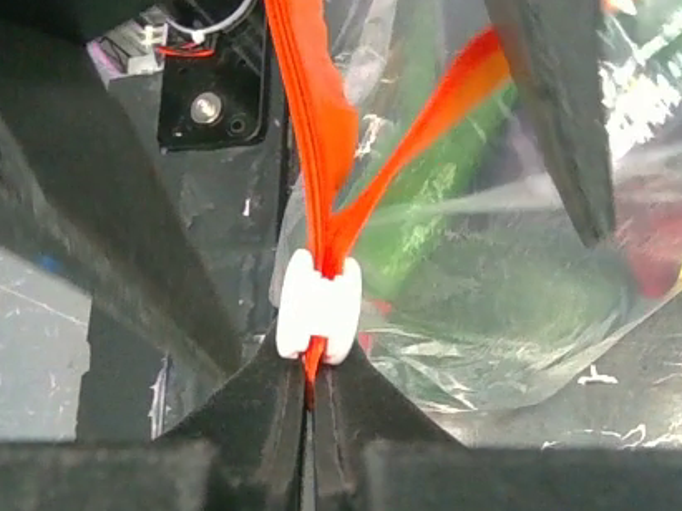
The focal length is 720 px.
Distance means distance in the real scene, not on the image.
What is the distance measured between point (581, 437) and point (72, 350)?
286mm

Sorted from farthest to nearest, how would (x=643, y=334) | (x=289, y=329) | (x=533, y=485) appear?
(x=643, y=334), (x=289, y=329), (x=533, y=485)

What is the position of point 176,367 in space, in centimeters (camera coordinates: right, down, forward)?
(-9.2, 6.2, 40.2)

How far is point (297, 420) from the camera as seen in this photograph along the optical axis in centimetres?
8.9

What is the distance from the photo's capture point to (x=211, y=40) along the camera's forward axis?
17.10 inches

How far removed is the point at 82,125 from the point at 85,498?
0.11 m

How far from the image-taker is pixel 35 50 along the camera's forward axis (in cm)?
12.9

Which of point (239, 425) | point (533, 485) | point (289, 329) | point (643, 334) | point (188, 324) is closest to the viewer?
point (533, 485)

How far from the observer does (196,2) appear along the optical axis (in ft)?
1.35

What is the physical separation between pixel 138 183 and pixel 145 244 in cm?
1.5

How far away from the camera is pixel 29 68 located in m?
0.12

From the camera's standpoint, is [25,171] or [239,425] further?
[25,171]

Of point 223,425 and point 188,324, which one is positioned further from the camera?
point 188,324

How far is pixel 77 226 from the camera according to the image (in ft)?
0.38

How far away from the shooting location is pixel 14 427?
16.85 inches

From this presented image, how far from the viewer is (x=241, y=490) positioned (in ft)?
0.14

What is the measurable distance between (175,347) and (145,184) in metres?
0.04

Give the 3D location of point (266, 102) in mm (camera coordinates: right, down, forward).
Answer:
(-44, -90, 418)

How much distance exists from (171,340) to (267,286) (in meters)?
0.26

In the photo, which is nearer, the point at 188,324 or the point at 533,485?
the point at 533,485

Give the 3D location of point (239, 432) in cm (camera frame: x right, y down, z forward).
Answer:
(-1.1, 2.0, 8.1)

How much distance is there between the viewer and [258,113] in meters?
0.42

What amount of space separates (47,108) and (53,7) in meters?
0.02
